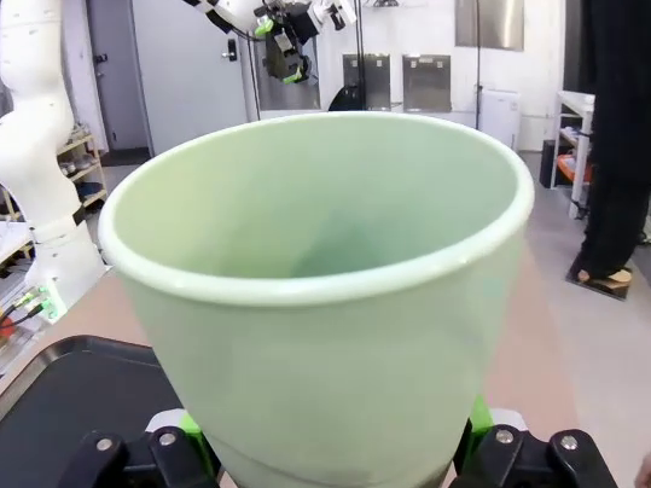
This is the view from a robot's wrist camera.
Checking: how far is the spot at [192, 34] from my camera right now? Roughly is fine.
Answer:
144 in
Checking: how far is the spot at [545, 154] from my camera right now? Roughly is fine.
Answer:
115 in
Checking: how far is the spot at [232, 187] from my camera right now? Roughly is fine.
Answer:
4 in
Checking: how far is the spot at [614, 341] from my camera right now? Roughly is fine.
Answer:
60 in
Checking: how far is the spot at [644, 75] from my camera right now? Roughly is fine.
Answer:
52 in
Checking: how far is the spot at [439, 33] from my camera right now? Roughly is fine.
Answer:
132 in
